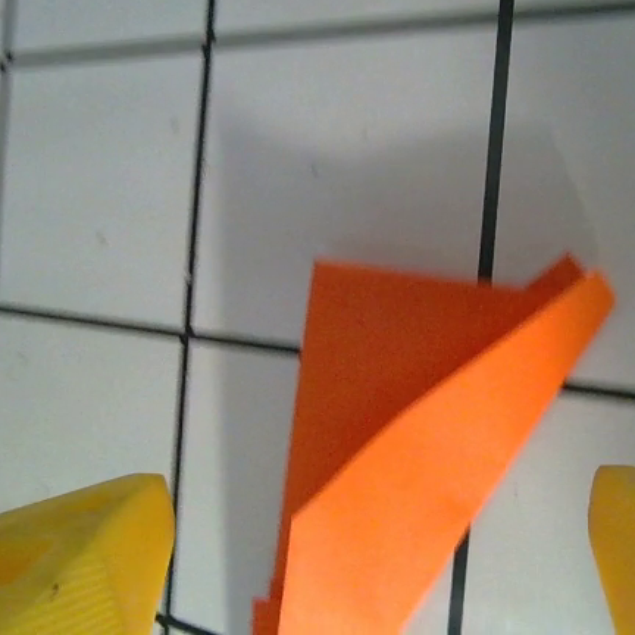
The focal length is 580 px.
### What forward distance along the gripper's pointing direction separates the fingertips from the orange sheet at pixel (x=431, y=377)?
6.5 cm

### How far does the orange sheet sit to either side of the jaws?
right 1.6 cm

